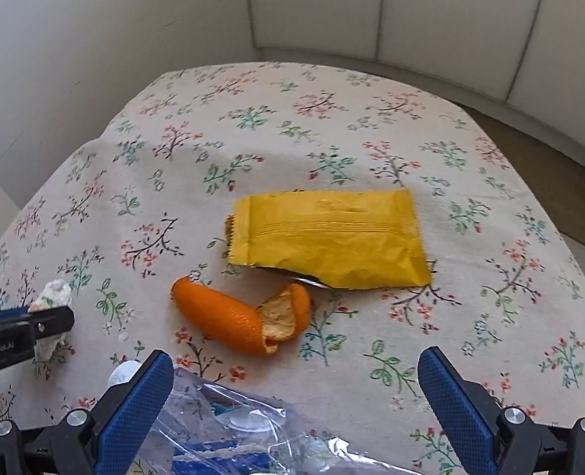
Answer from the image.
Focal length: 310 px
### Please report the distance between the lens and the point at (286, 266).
0.178 meters

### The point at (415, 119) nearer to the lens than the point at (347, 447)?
no

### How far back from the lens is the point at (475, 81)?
0.673 meters

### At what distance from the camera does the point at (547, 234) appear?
0.217 meters

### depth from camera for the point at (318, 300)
0.191 meters

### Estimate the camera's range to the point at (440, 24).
0.589 meters

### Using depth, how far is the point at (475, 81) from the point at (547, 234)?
0.696 meters

